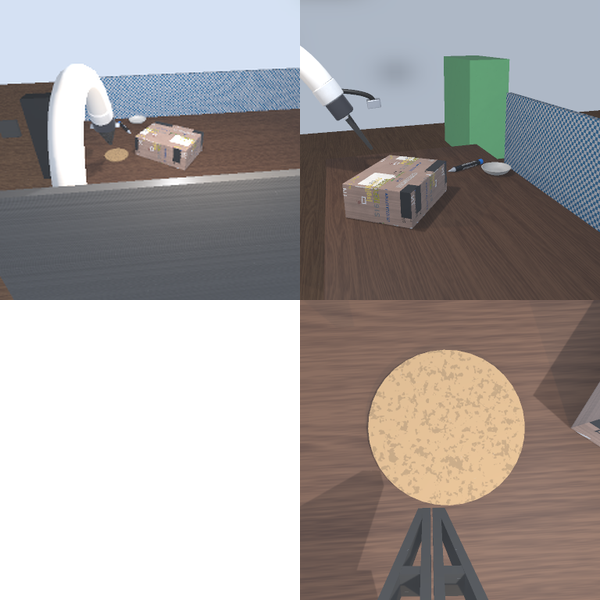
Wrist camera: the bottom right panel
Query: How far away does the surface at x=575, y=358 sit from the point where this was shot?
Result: 0.217 m.
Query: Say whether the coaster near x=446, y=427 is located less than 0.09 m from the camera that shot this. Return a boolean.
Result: False
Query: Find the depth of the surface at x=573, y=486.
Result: 0.211 m.
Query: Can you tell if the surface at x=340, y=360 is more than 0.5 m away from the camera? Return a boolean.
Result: False
